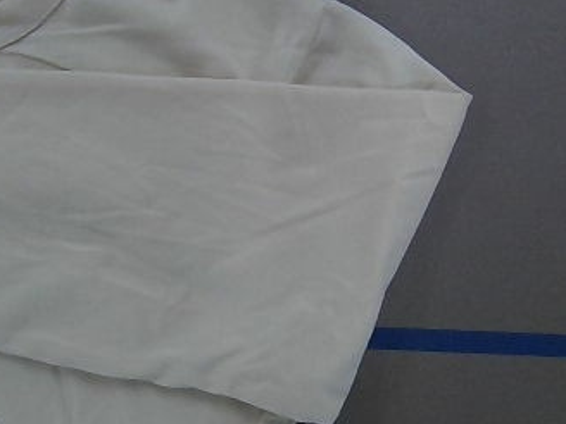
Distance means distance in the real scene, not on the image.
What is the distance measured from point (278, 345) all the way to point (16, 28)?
0.19m

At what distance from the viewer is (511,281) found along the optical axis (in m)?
0.35

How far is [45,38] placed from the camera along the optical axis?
14.20 inches

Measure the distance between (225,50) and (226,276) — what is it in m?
0.10

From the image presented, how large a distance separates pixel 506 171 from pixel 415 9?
0.08m

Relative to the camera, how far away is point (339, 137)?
1.149ft

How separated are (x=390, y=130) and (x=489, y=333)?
0.10m

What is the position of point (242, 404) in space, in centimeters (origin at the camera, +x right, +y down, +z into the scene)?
(-1.8, 8.5, 34.8)

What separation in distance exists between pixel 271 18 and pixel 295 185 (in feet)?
0.25

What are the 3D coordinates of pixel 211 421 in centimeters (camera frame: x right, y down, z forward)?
(-3.2, 9.2, 34.9)

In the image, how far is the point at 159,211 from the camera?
35.2 cm

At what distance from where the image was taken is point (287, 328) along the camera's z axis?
342 mm

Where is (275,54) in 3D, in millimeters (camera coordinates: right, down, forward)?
(-4, -70, 355)

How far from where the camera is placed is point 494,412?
351 mm

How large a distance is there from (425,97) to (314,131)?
5.0 cm

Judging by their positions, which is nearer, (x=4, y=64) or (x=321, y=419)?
(x=321, y=419)

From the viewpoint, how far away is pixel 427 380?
1.154 feet

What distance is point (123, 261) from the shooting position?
351 millimetres

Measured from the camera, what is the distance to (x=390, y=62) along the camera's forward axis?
0.35 metres
